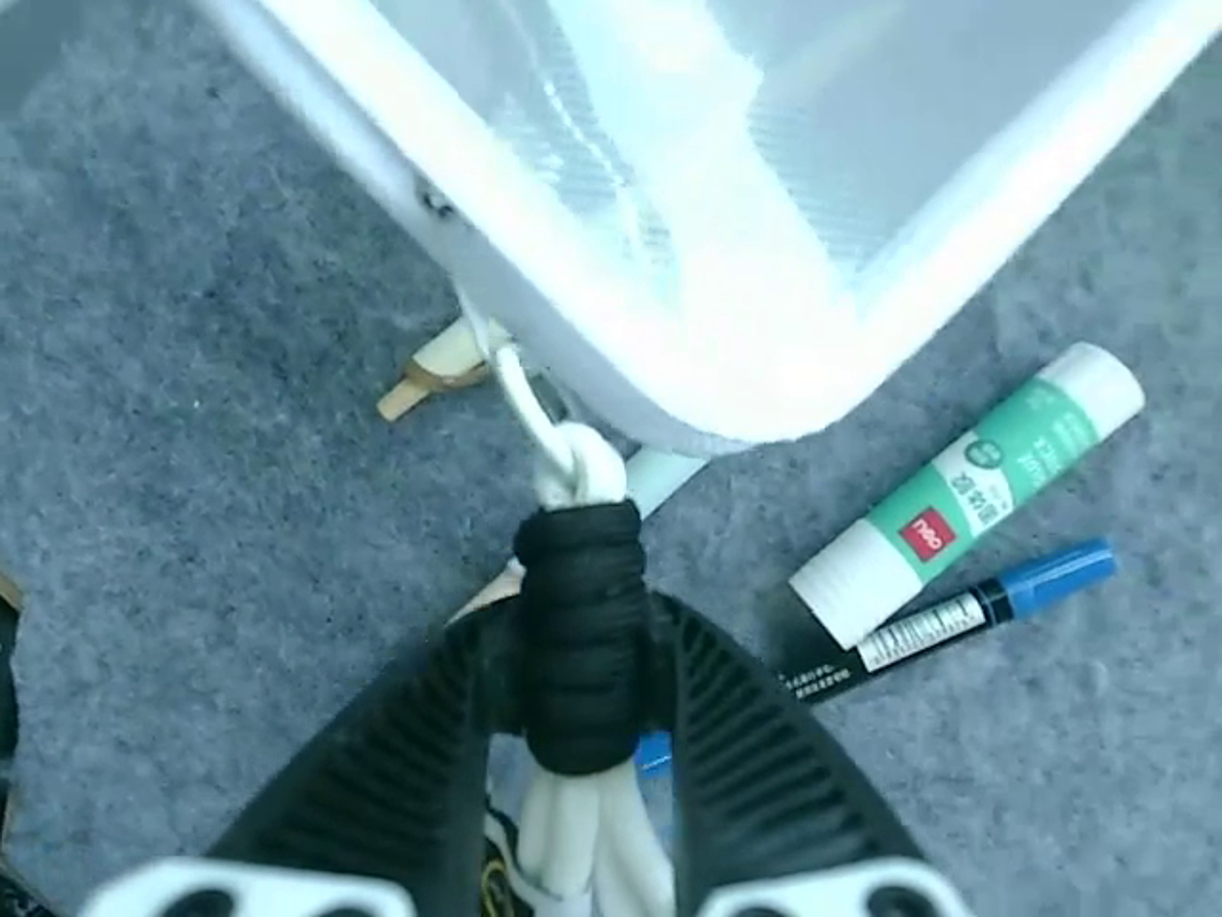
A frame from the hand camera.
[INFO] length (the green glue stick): 8 cm
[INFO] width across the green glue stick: 2 cm
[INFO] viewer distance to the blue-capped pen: 19 cm
